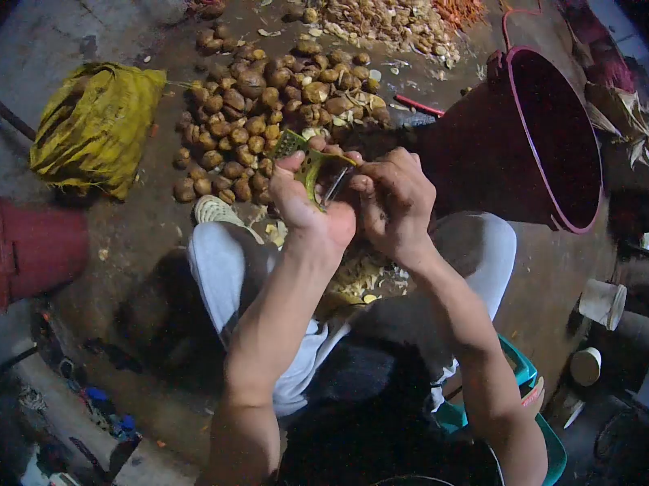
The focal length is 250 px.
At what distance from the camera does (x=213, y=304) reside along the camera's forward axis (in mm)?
308

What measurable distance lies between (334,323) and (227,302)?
24.4cm

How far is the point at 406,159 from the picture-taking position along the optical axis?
0.728 ft

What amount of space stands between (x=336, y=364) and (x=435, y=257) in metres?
0.271

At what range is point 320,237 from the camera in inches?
8.92

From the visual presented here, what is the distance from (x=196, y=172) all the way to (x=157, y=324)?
2.142 ft

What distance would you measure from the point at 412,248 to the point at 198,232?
26.9 centimetres

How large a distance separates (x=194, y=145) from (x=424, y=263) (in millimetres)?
804

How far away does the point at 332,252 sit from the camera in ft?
0.783

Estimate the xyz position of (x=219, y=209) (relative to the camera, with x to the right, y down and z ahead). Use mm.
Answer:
(-331, -106, 734)

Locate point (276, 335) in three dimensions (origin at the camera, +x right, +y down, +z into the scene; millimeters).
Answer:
(-54, 105, 267)

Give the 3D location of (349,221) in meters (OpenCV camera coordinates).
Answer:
(0.024, -0.020, 0.238)

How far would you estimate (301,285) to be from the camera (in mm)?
245

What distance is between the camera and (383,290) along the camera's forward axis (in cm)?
87.1

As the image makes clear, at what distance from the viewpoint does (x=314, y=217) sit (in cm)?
21.9

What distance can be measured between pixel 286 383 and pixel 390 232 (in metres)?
0.312

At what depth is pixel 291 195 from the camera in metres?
0.220

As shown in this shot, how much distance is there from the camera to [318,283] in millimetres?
257
